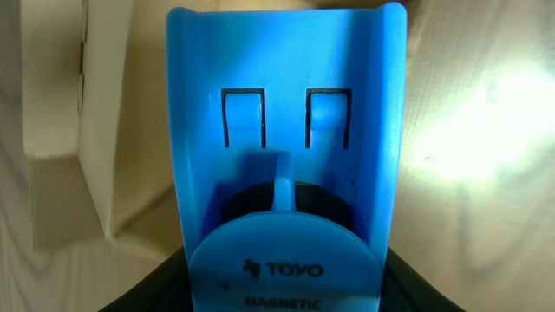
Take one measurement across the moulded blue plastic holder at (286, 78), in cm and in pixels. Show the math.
Actual span ≈ 5.2 cm
Opposite edges: (173, 157), (398, 157)
Span in pixels = 398 - 173 = 225 px
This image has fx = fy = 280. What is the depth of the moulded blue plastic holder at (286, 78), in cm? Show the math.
Depth = focal length * actual span / span in pixels = 280 * 5.2 / 225 = 6.5 cm
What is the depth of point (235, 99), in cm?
7.3
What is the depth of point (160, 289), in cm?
6.3
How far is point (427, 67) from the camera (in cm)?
22.1
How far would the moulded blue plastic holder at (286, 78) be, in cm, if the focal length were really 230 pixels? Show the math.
Depth = focal length * actual span / span in pixels = 230 * 5.2 / 225 = 5.3 cm
